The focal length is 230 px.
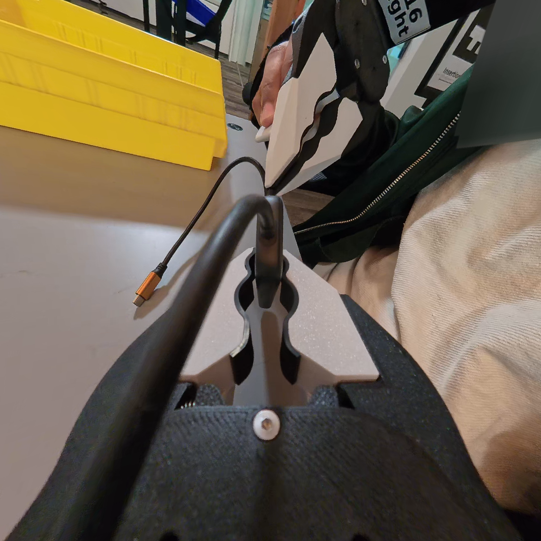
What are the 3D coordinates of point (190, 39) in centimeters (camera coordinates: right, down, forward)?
(-50.7, -146.7, 144.0)

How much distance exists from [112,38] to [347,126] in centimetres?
42.8

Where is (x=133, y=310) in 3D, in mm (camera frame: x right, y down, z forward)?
(-105, 30, 174)

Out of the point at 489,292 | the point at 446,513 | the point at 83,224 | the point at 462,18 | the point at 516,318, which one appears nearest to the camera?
the point at 446,513

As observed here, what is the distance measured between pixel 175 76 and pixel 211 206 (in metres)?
0.280

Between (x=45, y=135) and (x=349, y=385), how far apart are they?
417 millimetres

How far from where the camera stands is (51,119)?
263 mm

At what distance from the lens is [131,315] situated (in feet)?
0.561

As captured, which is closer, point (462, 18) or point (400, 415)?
point (400, 415)

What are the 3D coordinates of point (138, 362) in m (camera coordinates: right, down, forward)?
(-0.039, 0.027, 0.068)

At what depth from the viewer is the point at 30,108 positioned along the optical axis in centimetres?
25.2

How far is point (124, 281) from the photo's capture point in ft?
0.614

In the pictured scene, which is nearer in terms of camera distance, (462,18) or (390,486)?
(390,486)

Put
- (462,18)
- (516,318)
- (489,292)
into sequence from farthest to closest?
(462,18), (489,292), (516,318)

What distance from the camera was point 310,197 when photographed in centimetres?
189.0

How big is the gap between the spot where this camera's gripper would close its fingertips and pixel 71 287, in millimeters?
153

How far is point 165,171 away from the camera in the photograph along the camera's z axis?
0.308 meters

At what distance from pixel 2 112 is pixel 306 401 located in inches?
17.07

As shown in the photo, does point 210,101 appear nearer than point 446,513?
No

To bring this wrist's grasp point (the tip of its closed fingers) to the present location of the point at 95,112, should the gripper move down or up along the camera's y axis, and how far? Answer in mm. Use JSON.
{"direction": "up", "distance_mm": 168}

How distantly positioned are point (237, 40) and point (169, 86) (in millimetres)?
5426

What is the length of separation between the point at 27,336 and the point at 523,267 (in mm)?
347

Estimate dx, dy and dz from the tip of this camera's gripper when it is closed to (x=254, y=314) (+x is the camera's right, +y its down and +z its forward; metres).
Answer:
(-0.014, 0.054, 0.052)

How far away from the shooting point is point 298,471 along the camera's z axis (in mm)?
43

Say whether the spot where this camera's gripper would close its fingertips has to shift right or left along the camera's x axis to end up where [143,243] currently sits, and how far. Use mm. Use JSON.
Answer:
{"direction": "left", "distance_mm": 121}

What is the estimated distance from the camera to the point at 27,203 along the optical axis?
207 mm

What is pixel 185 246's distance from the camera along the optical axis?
0.761 feet
